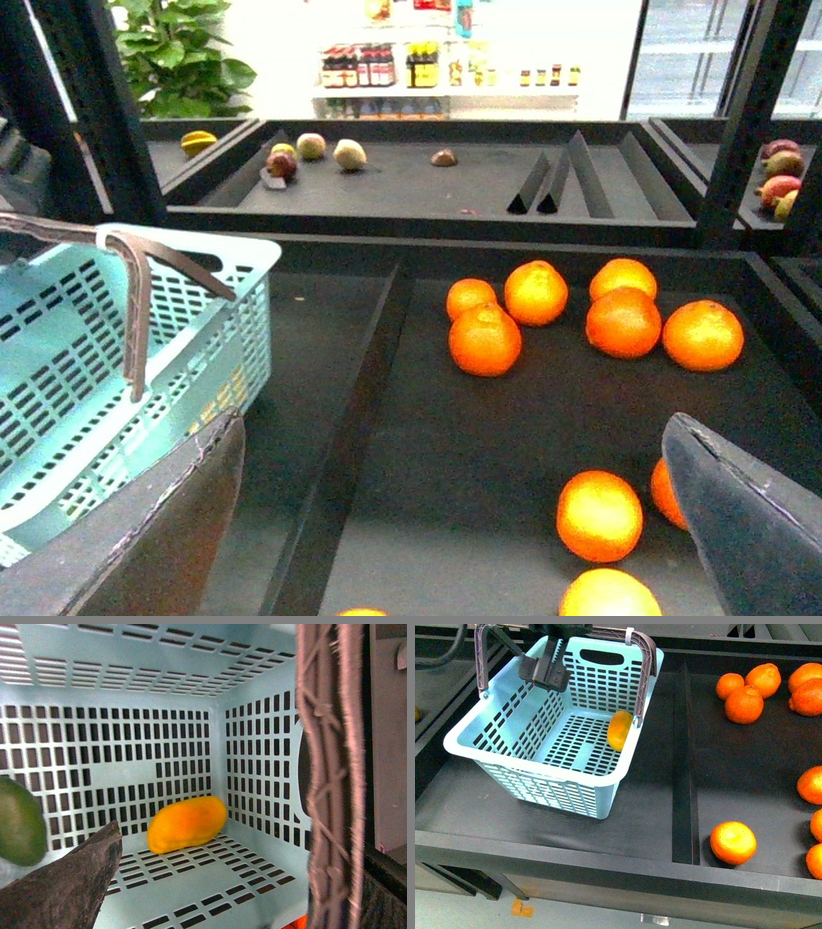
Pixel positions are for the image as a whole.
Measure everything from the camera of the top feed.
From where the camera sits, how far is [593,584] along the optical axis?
40.9cm

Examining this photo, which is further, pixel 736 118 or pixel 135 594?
pixel 736 118

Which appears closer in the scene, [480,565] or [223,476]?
[223,476]

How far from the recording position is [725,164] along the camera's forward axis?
0.81 metres

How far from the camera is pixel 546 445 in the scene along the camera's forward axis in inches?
24.33

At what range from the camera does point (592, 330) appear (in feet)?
2.40

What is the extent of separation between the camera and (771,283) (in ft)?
2.50

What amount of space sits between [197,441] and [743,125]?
3.041 ft

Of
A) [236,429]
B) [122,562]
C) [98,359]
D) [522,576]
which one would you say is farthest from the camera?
[98,359]

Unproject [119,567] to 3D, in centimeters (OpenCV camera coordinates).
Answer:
(-3.7, 3.2, 6.4)

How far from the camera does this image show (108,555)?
0.06 m

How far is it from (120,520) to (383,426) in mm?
597

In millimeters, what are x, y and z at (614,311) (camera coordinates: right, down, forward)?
(281, -4, 705)

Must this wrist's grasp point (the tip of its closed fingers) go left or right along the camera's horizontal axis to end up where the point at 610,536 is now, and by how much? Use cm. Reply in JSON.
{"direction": "right", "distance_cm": 17.3}

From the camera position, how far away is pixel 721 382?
0.68 metres

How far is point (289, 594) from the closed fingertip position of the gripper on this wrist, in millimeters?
398

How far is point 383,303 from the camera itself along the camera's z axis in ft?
2.39

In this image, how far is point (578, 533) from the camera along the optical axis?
47.2 cm

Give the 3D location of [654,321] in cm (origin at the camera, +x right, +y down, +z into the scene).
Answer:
(33.6, 1.0, 70.3)

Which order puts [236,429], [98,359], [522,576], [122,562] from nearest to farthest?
[122,562] < [236,429] < [522,576] < [98,359]

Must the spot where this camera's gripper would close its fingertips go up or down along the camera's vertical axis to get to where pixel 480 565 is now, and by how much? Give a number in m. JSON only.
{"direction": "down", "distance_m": 0.224}

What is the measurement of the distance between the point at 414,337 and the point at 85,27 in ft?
2.34

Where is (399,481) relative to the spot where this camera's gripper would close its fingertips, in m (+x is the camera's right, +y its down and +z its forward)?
(-0.021, 0.170, 0.487)

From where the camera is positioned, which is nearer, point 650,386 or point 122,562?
point 122,562

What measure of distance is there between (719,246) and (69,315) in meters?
1.00

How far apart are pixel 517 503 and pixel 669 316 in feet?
1.40

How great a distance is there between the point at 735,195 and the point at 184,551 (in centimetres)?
97.2
